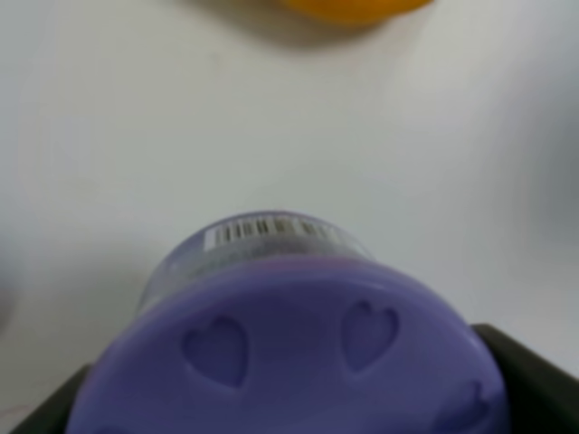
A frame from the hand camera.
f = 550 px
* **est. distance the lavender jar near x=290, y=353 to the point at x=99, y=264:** 0.18 m
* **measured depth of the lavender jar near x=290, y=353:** 0.08 m
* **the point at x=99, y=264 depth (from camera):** 0.24 m
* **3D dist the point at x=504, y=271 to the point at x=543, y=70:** 0.09 m
